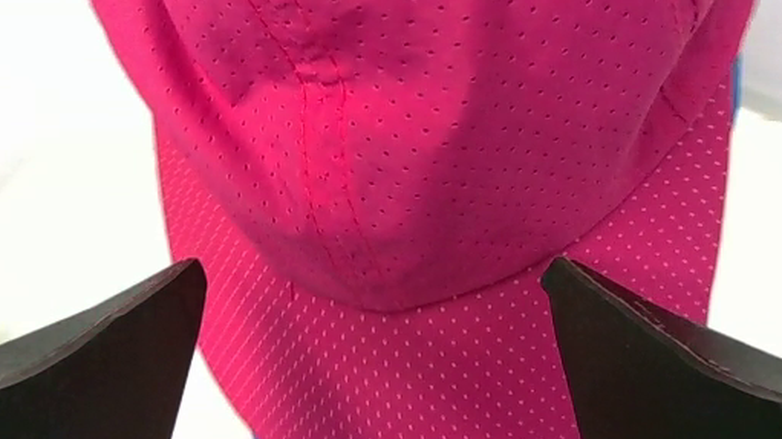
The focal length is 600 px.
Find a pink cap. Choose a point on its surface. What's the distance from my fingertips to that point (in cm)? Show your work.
Where the fingertips would meet: at (374, 277), depth: about 14.9 cm
Pink cap: at (427, 61), depth: about 11.7 cm
Ahead = object depth - fingertip depth = 11.7 - 14.9 = -3.2 cm
Right of the fingertips: about 1.1 cm
Down from the fingertips: about -4.6 cm
Distance = sqrt(ahead^2 + right^2 + down^2) = sqrt((-3.2)^2 + 1.1^2 + (-4.6)^2) = 5.7 cm
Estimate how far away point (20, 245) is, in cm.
74.7
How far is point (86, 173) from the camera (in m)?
0.777
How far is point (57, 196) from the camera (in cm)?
77.3
